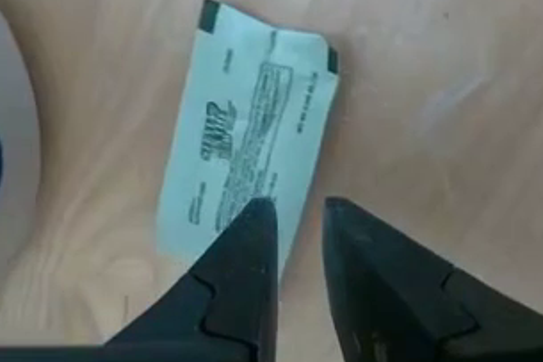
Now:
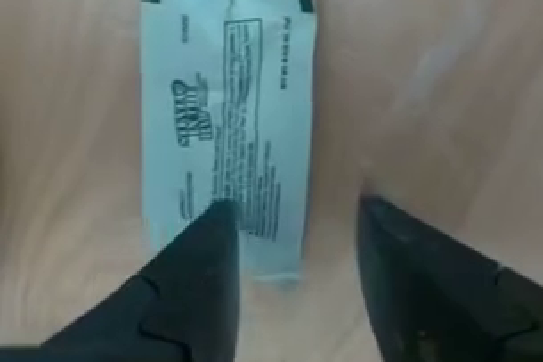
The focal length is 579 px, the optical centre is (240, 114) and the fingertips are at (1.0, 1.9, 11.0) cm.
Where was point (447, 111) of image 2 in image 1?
[449, 150]
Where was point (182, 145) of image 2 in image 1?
[203, 158]
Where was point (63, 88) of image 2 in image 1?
[115, 84]
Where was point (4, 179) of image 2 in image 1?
[53, 157]
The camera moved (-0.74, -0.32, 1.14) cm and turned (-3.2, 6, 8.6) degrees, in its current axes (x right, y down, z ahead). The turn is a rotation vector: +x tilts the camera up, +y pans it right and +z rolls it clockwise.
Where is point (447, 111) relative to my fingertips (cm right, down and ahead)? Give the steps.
Match in image 1: (449, 150)
Lens distortion: small
Without the rotation = (449, 150) rotated by (3.2, -6, -8.6) degrees = (383, 91)
Parallax in x = 383 - 447 = -64 px
Pixels from centre = 383 - 240 = 143 px
Depth = (focal length * move right - pixels from centre * move ahead) / parallax = (579 * (-0.74) - 143 * 1.14) / (-64) = (-428.46 - 163.02) / (-64) = -591.48 / (-64) = 9.2 cm
Right of the camera = (x - centre x) * depth / focal length = (447 - 240) * 9.2 / 579 = 3.3 cm
Down from the camera = (y - centre y) * depth / focal length = (111 - 114) * 9.2 / 579 = 0.0 cm
Offset = (right, down, depth) - fingertips = (3.3, 0.0, 9.2) - (1.0, 1.9, 11.0) = (2.3, -1.9, -1.8) cm
Between the fingers? no
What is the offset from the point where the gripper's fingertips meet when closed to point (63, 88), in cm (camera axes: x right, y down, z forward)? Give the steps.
Match in image 1: (115, 84)
Lens distortion: small
Without the rotation = (115, 84) rotated by (3.2, -6, -8.6) degrees = (44, 75)
Parallax in x = 44 - 63 = -19 px
Pixels from centre = 44 - 240 = -196 px
Depth = (focal length * move right - pixels from centre * move ahead) / parallax = (579 * (-0.74) - (-196) * 1.14) / (-19) = (-428.46 - (-223.44)) / (-19) = -205.02 / (-19) = 10.8 cm
Right of the camera = (x - centre x) * depth / focal length = (63 - 240) * 10.8 / 579 = -3.3 cm
Down from the camera = (y - centre y) * depth / focal length = (88 - 114) * 10.8 / 579 = -0.5 cm
Offset = (right, down, depth) - fingertips = (-3.3, -0.5, 10.8) - (1.0, 1.9, 11.0) = (-4.3, -2.4, -0.2) cm
Between the fingers? no
